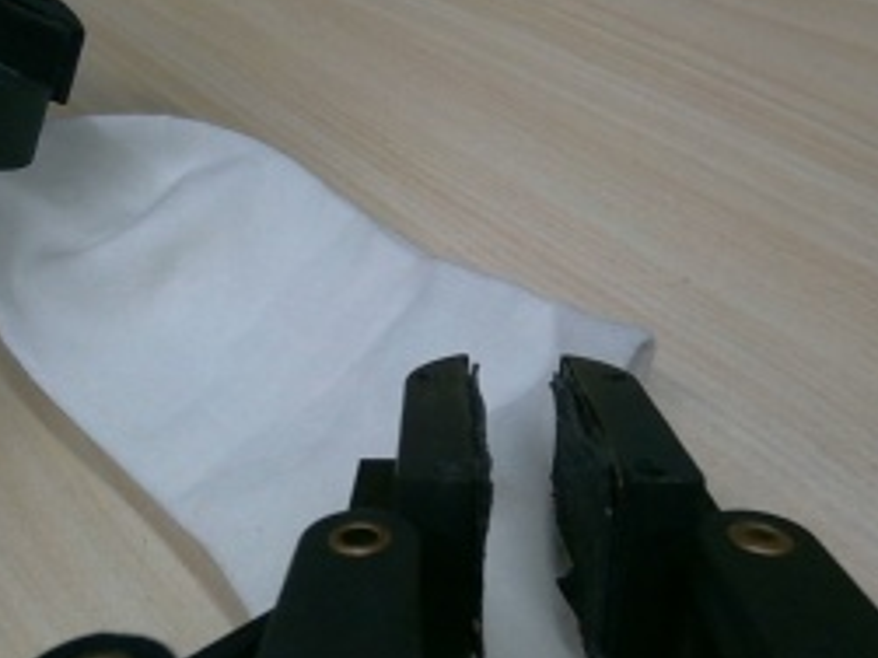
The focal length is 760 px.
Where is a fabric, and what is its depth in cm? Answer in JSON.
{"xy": [218, 313], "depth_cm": 18.6}
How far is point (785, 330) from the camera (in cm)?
16.2
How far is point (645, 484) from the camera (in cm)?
7.0
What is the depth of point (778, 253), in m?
0.17
